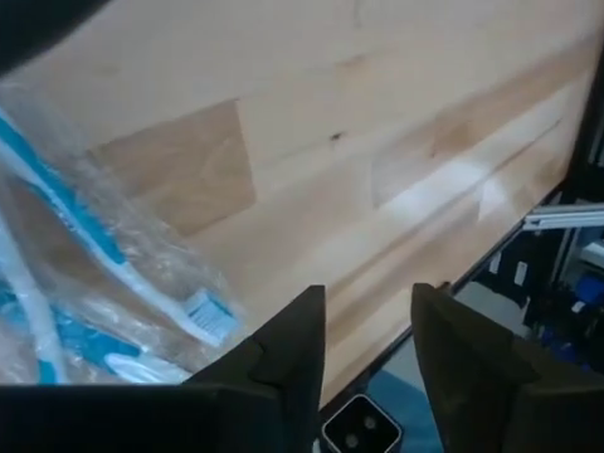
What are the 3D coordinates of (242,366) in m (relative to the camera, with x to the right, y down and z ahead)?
(-0.009, 0.021, 0.063)

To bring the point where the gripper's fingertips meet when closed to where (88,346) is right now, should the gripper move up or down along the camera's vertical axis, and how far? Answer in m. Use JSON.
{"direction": "down", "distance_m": 0.021}

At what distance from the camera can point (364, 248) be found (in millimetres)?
248

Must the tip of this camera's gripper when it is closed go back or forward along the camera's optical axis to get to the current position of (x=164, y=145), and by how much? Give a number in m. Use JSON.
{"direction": "forward", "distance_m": 0.035}

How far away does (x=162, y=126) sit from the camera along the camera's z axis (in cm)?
14.0

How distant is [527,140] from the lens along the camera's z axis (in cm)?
35.9

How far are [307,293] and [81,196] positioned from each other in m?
0.082

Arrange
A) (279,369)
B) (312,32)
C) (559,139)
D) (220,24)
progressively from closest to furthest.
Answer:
(279,369) → (220,24) → (312,32) → (559,139)

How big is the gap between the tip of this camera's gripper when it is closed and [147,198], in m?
0.087

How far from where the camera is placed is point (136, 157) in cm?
13.8

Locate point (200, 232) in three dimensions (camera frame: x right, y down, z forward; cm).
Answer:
(-4.0, 0.2, 16.6)

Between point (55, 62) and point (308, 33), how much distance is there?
9.0 cm

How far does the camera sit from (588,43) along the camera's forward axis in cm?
37.0

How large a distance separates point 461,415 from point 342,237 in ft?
0.519

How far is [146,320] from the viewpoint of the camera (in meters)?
0.164

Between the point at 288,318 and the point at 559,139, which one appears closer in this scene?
the point at 288,318

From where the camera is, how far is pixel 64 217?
12.2 cm

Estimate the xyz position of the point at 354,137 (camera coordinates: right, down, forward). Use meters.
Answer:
(0.027, -0.044, 0.204)

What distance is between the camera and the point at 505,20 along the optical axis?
0.256 metres

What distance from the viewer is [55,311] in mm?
134

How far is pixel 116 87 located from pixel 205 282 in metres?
0.084

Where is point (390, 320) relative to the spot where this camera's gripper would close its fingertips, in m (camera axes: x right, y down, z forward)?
(0.050, 0.052, 0.202)

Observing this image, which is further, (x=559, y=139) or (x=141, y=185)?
(x=559, y=139)

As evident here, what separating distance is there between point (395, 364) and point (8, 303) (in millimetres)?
285

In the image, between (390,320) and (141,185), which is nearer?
(141,185)

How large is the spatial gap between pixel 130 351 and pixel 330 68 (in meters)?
0.140

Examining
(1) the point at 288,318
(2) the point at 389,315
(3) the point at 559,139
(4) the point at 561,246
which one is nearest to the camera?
(1) the point at 288,318
